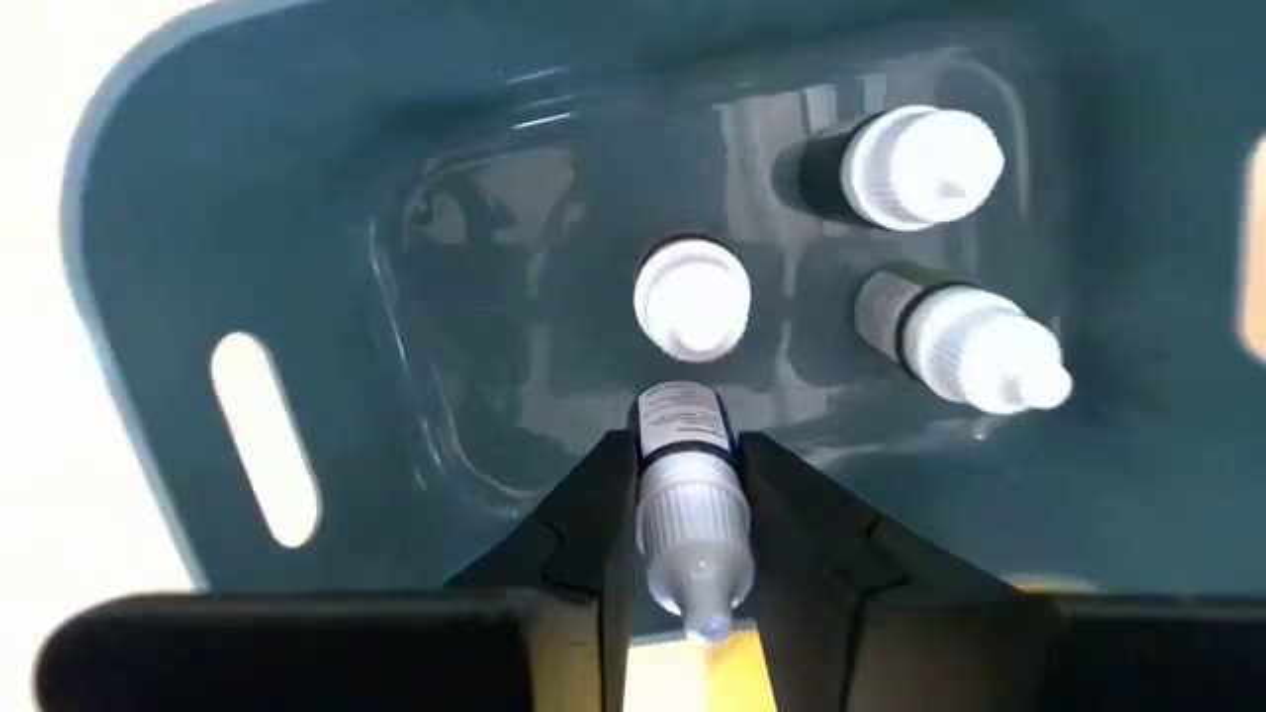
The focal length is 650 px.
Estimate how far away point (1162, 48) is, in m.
0.094
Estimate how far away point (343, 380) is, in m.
0.115
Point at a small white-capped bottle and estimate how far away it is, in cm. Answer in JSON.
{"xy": [693, 503], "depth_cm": 8.6}
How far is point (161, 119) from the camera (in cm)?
7.1
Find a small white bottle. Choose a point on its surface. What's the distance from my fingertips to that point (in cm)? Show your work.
Where the fingertips would meet: pixel (693, 463), depth ≈ 10.9 cm
Small white bottle: pixel (952, 329), depth ≈ 9.4 cm
Ahead = object depth - fingertip depth = 9.4 - 10.9 = -1.5 cm
Right of the fingertips ≈ 3.7 cm
Down from the fingertips ≈ -2.2 cm
Distance = √(ahead² + right² + down²) = √((-1.5)² + 3.7² + (-2.2)²) = 4.6 cm
